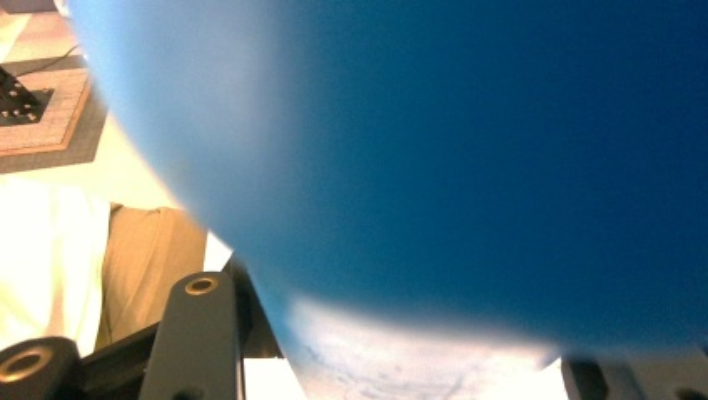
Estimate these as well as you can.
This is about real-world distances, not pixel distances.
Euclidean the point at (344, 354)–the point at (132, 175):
117.6 centimeters
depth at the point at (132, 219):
41.4 centimeters
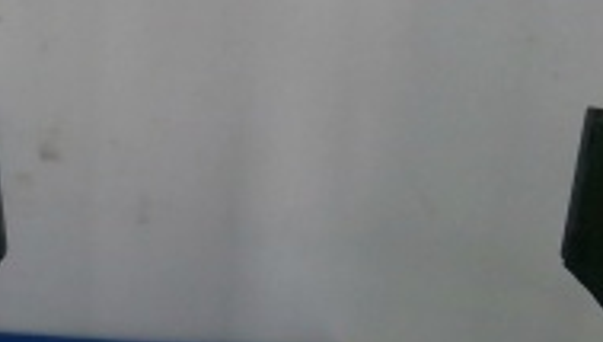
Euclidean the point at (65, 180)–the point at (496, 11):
16.6 centimeters
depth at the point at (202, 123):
25.0 centimeters
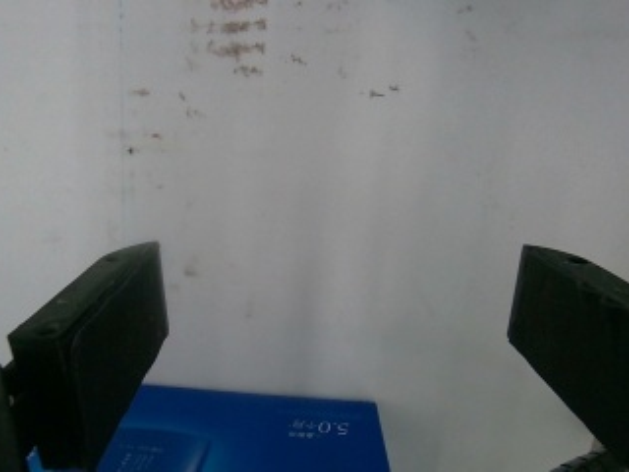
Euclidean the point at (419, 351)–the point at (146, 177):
18.9 centimeters
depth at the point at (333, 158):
23.5 centimeters
